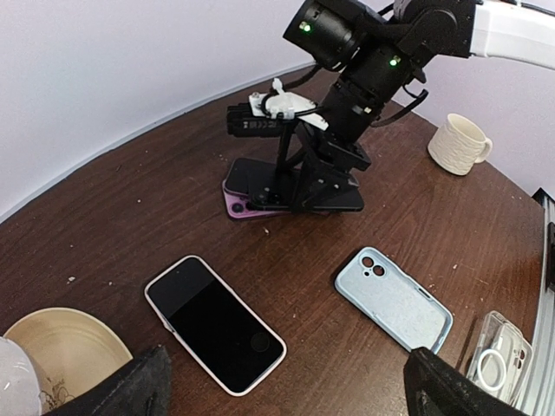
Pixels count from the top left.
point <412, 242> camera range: 38.5 cm.
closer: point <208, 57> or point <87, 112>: Point <87, 112>.
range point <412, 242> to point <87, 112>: 53.0 cm.
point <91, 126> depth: 38.8 cm.
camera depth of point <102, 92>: 37.0 cm.
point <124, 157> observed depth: 41.0 cm.
